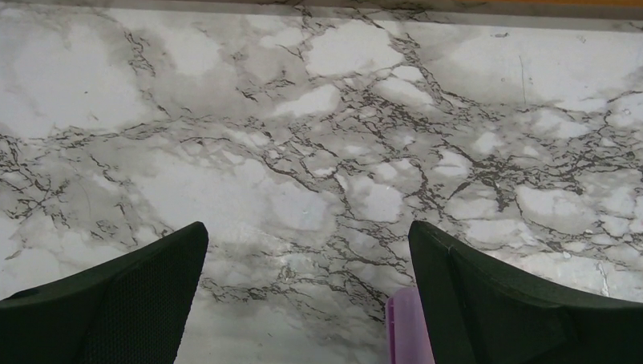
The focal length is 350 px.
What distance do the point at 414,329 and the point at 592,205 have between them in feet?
0.384

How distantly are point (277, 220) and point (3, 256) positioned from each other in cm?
15.8

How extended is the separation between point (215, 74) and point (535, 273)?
0.213m

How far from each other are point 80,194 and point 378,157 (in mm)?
174

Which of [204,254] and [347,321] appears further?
[347,321]

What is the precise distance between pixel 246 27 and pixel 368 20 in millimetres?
79

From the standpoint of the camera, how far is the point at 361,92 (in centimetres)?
20.7

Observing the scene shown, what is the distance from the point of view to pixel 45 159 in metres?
0.212

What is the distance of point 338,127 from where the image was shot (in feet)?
0.663

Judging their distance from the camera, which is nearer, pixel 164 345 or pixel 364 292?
pixel 164 345

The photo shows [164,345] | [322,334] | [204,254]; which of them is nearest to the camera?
[164,345]

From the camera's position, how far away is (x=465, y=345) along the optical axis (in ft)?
0.307

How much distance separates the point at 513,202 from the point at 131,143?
0.221 metres

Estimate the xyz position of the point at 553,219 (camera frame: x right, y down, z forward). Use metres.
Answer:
(0.121, 0.019, 0.178)

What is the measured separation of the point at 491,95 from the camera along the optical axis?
7.89 inches

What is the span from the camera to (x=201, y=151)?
205 mm

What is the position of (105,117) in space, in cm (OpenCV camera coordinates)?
(-13.5, -4.0, 21.7)

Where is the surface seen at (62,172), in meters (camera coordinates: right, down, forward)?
(-0.155, -0.005, 0.208)

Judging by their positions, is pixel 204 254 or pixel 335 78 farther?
pixel 335 78

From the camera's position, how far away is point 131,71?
225mm

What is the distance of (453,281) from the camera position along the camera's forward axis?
10.1 cm

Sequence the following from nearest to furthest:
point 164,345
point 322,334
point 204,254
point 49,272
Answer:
point 164,345
point 204,254
point 322,334
point 49,272

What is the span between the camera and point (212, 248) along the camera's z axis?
0.616 feet
